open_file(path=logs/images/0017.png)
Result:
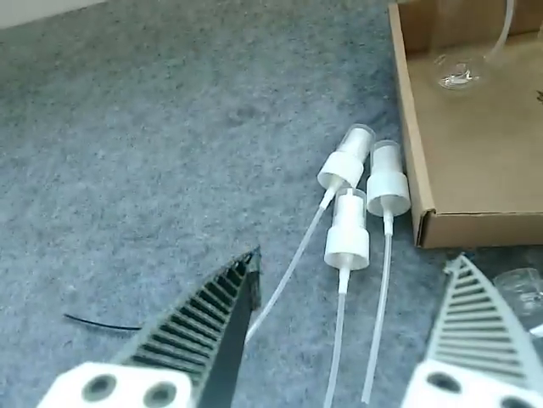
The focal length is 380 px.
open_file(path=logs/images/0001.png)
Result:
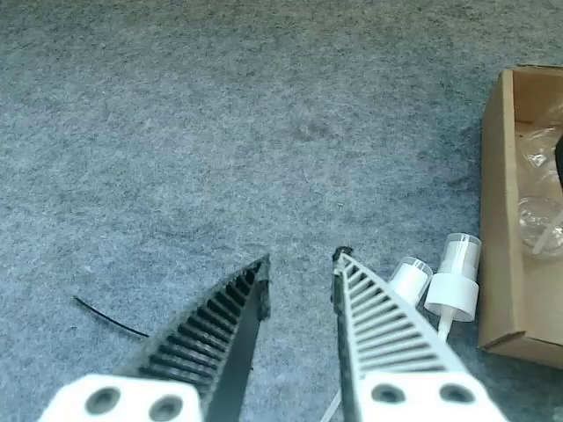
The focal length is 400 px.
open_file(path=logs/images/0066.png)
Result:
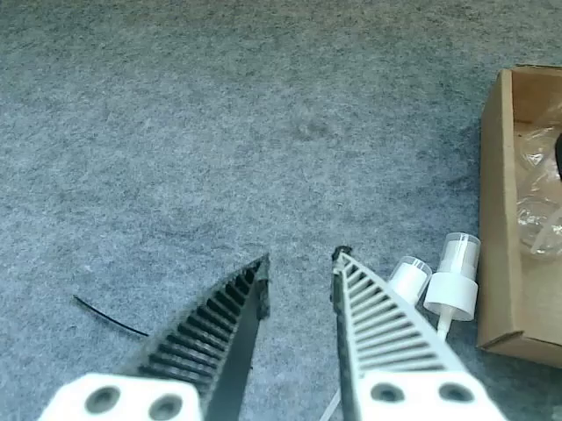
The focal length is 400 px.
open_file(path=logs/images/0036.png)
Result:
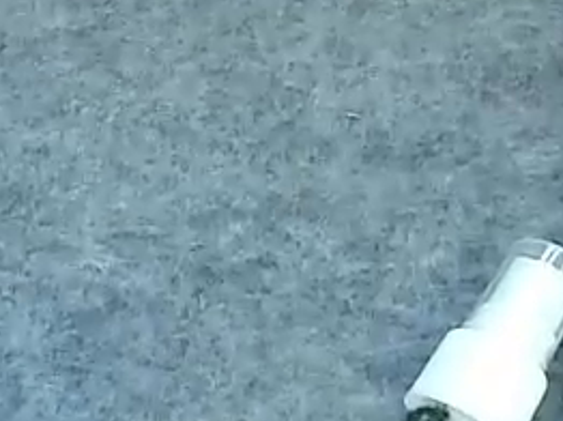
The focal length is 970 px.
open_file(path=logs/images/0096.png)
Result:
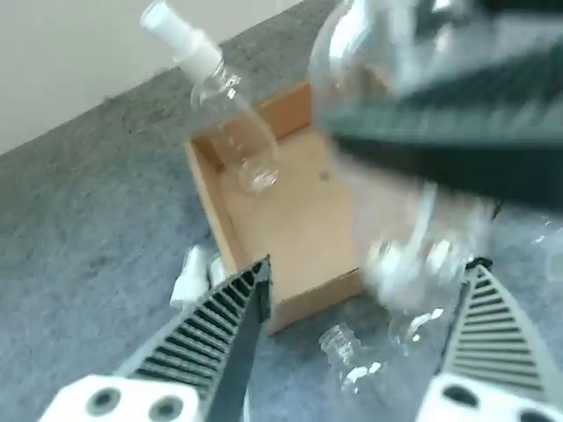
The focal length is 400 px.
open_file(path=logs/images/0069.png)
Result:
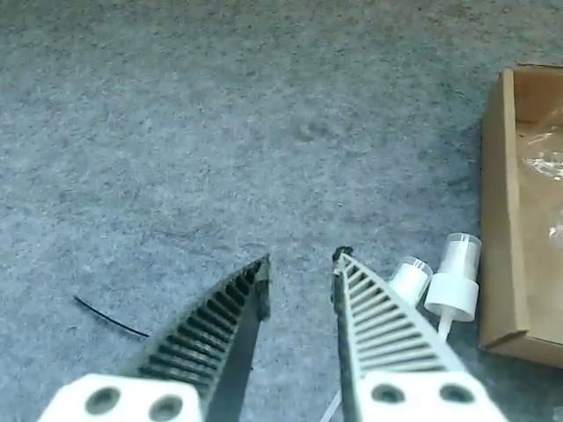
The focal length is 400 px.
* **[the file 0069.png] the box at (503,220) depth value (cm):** 18.9
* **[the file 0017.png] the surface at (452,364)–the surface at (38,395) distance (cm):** 23.1
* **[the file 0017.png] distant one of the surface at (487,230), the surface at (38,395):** surface at (38,395)
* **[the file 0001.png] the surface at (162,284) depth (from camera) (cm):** 22.4
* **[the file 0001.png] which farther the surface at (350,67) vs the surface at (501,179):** surface at (350,67)
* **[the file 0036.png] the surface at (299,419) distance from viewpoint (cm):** 19.6
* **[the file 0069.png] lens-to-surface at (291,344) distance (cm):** 20.2
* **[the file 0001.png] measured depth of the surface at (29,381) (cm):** 20.5
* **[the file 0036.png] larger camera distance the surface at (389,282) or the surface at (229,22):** surface at (229,22)
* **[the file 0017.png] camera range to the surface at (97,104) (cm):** 33.2
